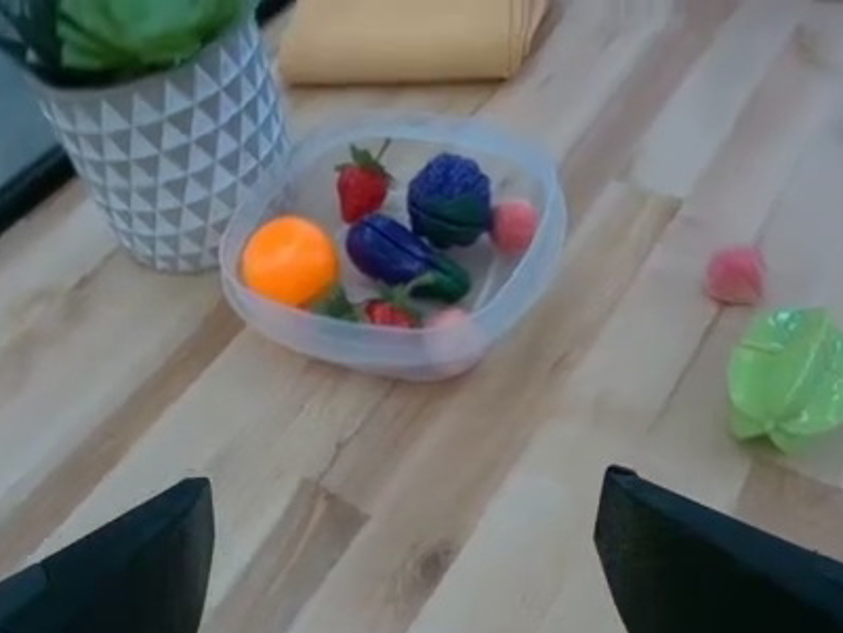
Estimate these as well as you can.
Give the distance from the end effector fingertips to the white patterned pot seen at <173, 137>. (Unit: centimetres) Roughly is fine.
That's about 31 cm.
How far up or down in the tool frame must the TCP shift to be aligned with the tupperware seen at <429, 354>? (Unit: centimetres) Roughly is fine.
Move 4 cm down.
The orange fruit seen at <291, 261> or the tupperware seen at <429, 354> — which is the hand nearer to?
the tupperware
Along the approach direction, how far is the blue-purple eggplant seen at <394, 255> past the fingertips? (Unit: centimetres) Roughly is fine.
That'd be 28 cm.
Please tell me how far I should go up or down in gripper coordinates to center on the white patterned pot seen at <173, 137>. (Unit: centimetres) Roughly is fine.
It's 6 cm up.
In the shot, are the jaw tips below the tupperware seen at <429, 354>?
Yes.
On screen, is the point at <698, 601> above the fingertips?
No.
